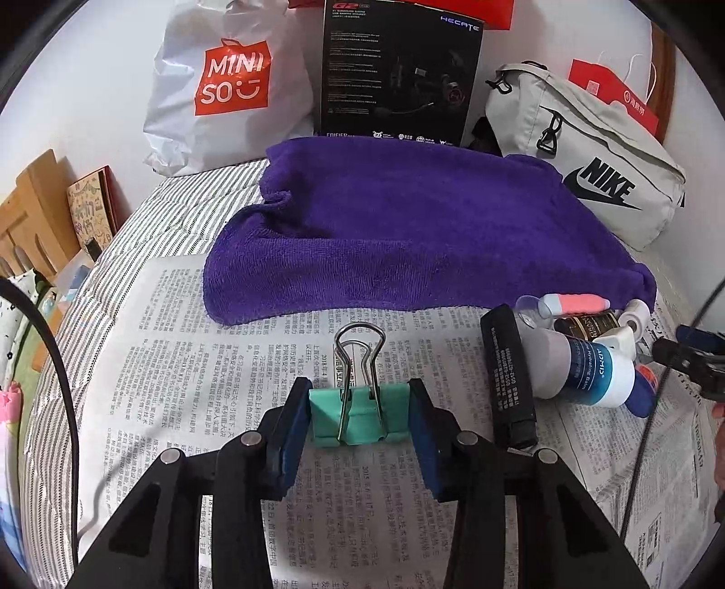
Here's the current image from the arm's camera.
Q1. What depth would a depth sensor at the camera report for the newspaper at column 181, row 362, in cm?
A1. 12.8

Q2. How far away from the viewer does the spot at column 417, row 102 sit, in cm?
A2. 29.4

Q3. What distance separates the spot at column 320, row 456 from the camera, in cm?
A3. 10.6

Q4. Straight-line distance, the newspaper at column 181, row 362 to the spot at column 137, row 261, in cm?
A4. 13.2

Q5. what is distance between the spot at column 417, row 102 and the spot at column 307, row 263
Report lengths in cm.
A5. 32.6

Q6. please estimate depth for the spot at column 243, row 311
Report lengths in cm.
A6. 14.6

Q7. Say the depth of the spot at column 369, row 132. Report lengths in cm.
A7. 33.3

